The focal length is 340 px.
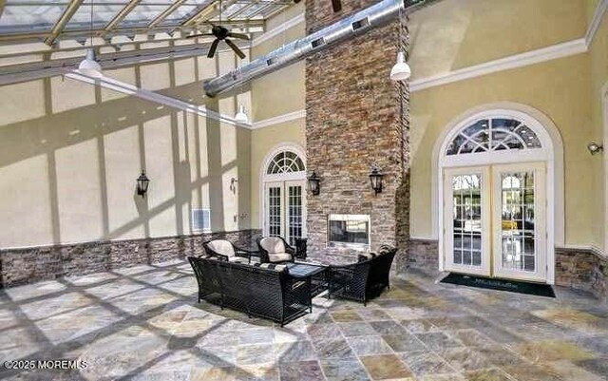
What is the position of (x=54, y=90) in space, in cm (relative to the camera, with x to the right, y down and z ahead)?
(-481, -192, 664)

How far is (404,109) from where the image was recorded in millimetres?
7375

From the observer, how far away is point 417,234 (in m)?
7.55

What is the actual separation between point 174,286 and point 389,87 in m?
5.71

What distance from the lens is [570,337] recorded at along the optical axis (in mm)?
3863

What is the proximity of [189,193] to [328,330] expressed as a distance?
6.14m

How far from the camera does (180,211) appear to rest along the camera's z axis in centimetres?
884

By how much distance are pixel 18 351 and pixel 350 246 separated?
5845mm

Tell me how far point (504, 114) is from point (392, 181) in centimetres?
241

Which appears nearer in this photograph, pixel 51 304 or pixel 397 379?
pixel 397 379

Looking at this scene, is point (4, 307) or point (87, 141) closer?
point (4, 307)

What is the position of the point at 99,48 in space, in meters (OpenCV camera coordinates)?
(-4.31, -2.98, 7.24)

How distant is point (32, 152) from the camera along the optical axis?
20.9ft

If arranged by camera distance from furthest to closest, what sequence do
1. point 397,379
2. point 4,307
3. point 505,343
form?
point 4,307 → point 505,343 → point 397,379

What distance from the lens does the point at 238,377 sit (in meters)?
3.08

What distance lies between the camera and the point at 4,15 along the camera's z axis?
486 cm

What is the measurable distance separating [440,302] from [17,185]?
7.49 metres

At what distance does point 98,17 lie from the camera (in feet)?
19.1

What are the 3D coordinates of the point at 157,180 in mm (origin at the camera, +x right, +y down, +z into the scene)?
(-3561, -254, 8352)

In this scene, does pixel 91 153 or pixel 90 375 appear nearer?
pixel 90 375

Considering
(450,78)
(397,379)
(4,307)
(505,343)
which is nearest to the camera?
(397,379)

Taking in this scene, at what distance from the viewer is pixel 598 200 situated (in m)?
5.36

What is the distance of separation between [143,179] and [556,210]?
27.4 ft
